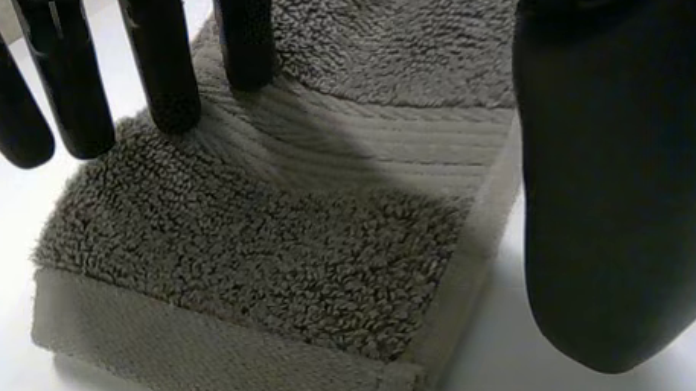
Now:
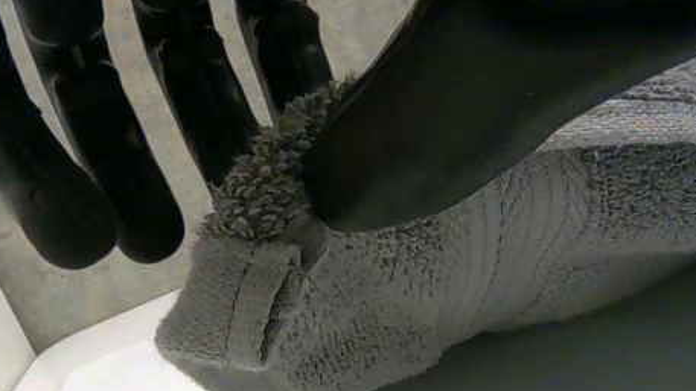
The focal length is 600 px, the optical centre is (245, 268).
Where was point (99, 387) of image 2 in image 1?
out of view
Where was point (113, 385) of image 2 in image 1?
out of view
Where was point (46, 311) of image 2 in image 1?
out of view
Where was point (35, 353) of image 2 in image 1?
out of view
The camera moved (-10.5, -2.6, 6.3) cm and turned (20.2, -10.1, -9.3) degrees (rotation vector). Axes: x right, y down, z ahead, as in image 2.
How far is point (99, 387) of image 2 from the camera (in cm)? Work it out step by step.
Match in image 1: out of view, so can't triangulate
Depth ~ 47.1 cm
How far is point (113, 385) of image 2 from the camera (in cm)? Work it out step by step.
Match in image 1: out of view, so can't triangulate
Depth ~ 46.0 cm
